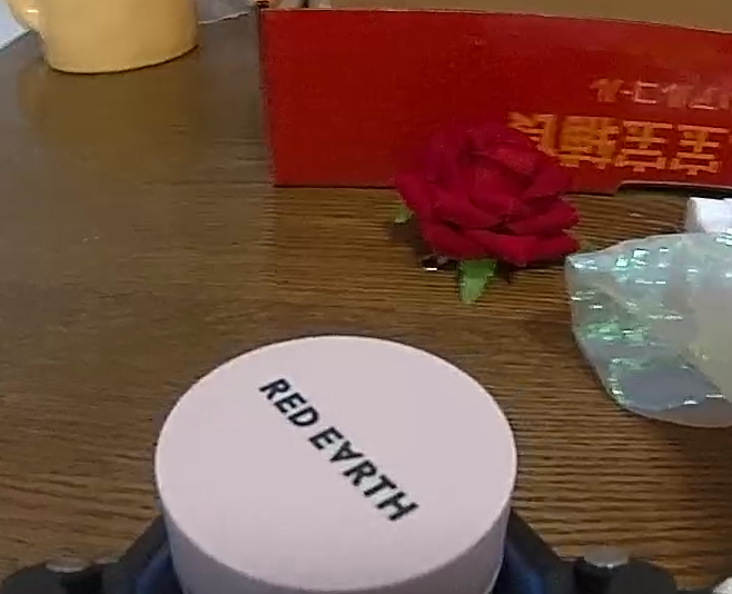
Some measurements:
I need to know which of point (x=406, y=568) and point (x=105, y=89) is farther from the camera. Point (x=105, y=89) is farther.
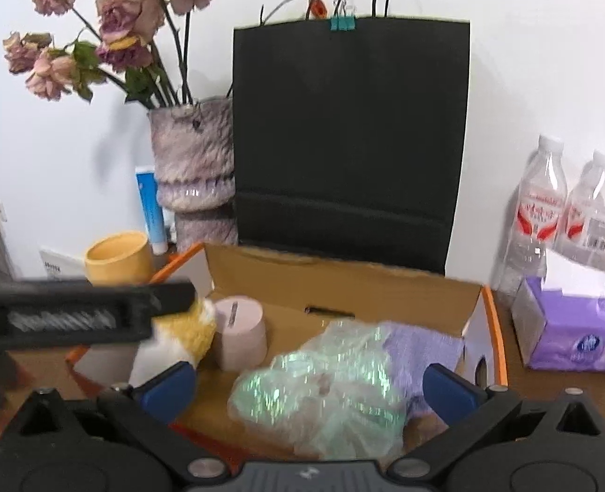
I need to know which of point (x=132, y=178) and point (x=173, y=121) is farther from the camera. Point (x=132, y=178) is farther.
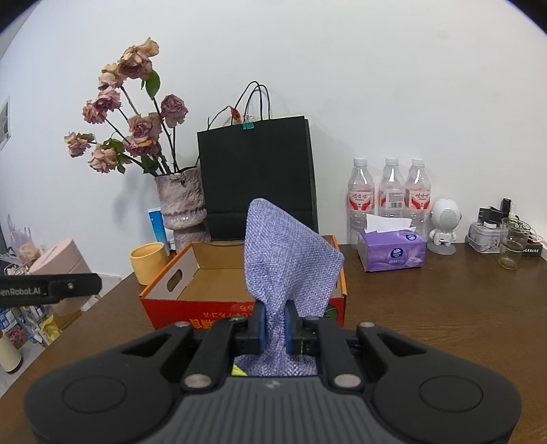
I need to know which of point (x=207, y=77) and point (x=148, y=198) is farther from the camera. Point (x=148, y=198) is farther.
